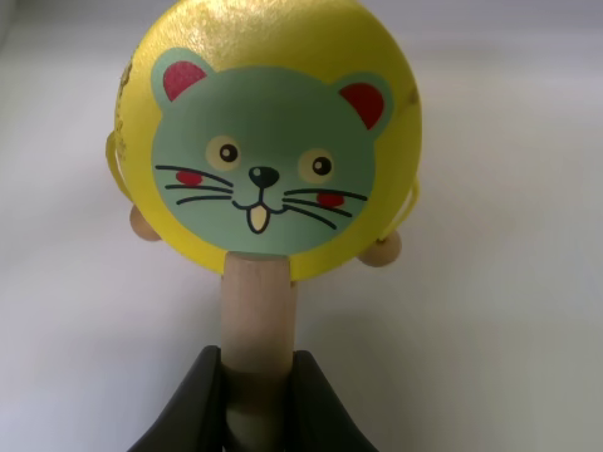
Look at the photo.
> Estimate the camera's range to the yellow rattle at <268, 138>. In centimeters, please. Format: JSON
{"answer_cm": 7.3}
> The point at <55, 234>: more than 7 centimetres from the lens or not? Format: JSON
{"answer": true}
> Could you estimate how far the point at <42, 263> is from the camera? In centimeters, please. Format: JSON
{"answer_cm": 12.8}
> Do you think the point at <503, 430> or the point at <553, 70> is closer to the camera? Format: JSON
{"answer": "point at <503, 430>"}
